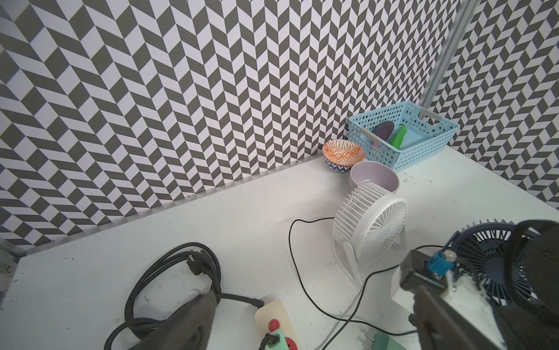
I want to know the distance between the gripper fingertips and the dark blue fan seen at <490, 257>. [centimeters]

37.6

I want to know the distance between the gripper fingertips and the white desk fan seen at <371, 231>. [centimeters]

24.0

